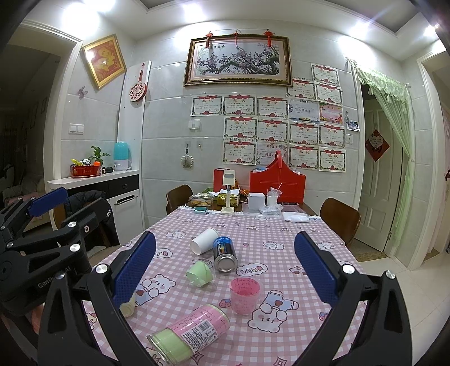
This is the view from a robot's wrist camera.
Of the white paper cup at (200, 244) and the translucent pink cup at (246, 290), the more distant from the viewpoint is the white paper cup.
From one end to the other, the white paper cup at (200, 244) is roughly 10.4 cm.
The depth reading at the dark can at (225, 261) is 43.3 cm.
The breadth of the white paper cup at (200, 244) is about 6.0 cm.
